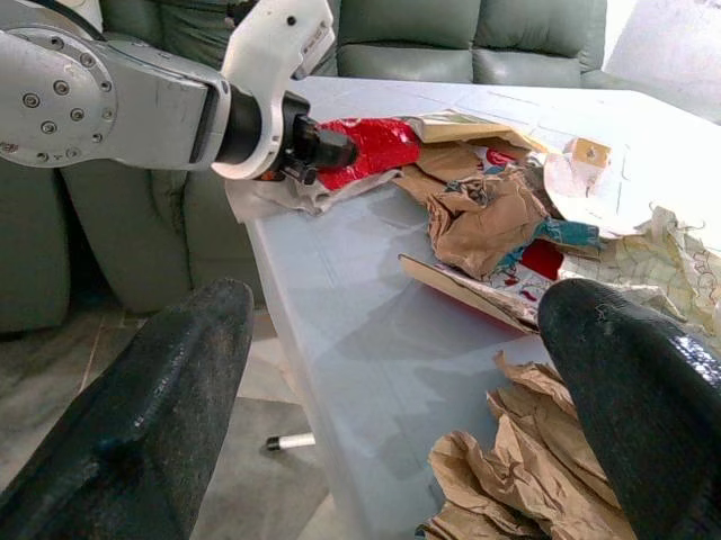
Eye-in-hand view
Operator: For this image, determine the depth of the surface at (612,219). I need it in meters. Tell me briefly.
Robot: Looking through the camera, the surface at (612,219) is about 0.304 meters away.
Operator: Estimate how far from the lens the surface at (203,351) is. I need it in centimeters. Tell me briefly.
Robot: Looking through the camera, the surface at (203,351) is about 7.1 centimeters away.
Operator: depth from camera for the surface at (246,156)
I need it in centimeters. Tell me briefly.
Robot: The distance between the lens and the surface at (246,156) is 29.0 centimeters.
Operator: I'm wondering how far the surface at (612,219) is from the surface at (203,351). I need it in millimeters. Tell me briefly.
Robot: Taking depth into account, the surface at (203,351) and the surface at (612,219) are 305 millimeters apart.
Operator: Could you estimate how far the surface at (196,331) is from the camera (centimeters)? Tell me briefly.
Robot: In camera coordinates, the surface at (196,331) has a depth of 7.2 centimeters.
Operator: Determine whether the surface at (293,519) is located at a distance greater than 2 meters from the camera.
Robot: no
